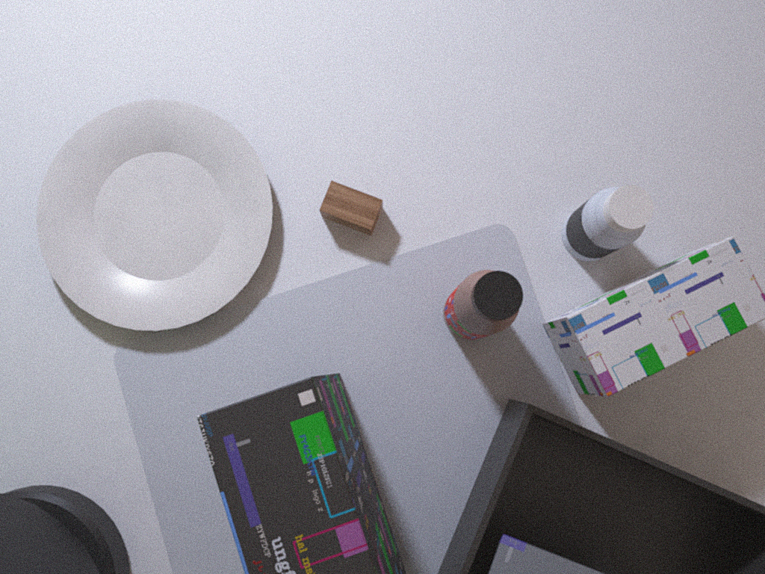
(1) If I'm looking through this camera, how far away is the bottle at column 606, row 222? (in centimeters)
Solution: 47.9cm
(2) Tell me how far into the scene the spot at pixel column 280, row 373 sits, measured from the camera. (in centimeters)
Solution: 55.2cm
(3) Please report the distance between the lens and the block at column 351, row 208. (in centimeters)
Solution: 54.3cm
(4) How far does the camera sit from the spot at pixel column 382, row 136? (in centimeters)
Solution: 57.6cm
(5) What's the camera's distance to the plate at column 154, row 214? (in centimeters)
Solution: 56.2cm
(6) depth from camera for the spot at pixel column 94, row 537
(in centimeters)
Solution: 50.5cm
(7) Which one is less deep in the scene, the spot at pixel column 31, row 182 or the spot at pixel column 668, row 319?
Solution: the spot at pixel column 668, row 319
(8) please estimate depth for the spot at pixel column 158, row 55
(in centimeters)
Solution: 58.4cm
